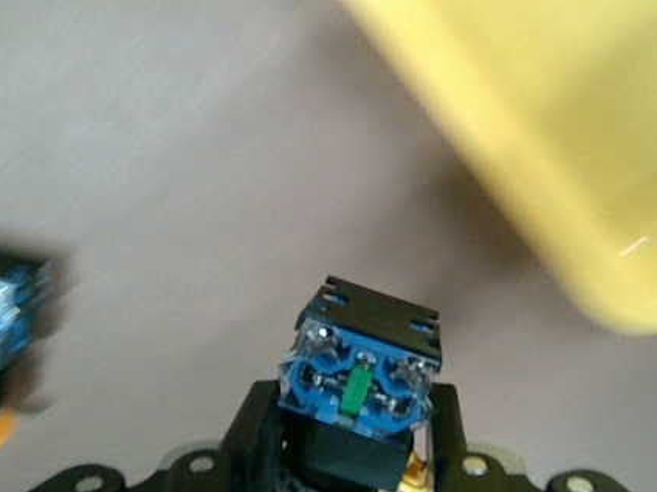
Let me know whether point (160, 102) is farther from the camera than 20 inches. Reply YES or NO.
NO
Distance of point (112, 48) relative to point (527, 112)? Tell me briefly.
Approximately 6.3 inches.
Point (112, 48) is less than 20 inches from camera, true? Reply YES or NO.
YES
